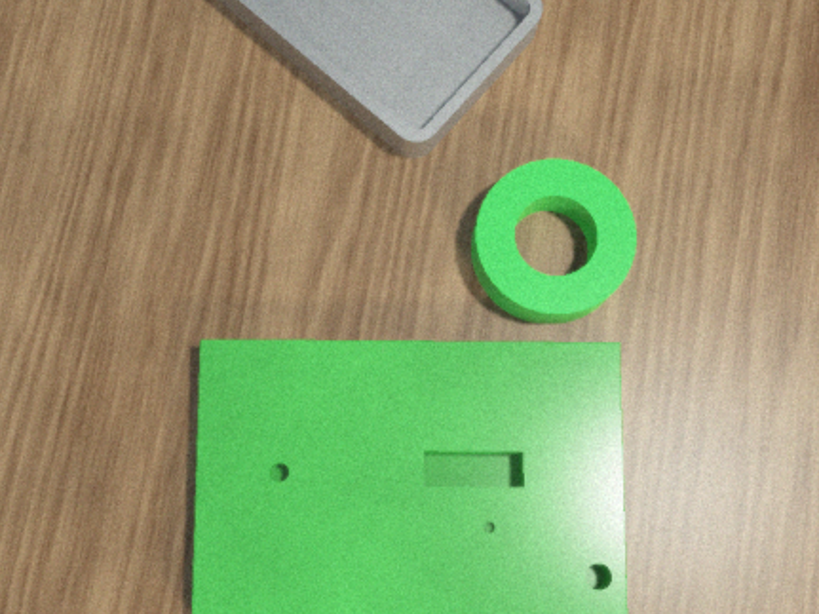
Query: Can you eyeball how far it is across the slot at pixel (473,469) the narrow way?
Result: Roughly 13 millimeters.
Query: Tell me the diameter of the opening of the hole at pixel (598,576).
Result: Roughly 10 millimeters.
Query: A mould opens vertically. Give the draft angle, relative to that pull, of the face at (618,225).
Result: Roughly 90°.
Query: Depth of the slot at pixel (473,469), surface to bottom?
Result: Roughly 12 millimeters.
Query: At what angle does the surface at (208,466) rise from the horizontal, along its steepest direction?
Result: Roughly 1°.
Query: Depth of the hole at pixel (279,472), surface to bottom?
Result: Roughly 9 millimeters.
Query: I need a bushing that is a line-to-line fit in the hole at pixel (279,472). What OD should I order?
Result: Roughly 7 millimeters.
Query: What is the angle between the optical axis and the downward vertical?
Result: Roughly 13°.
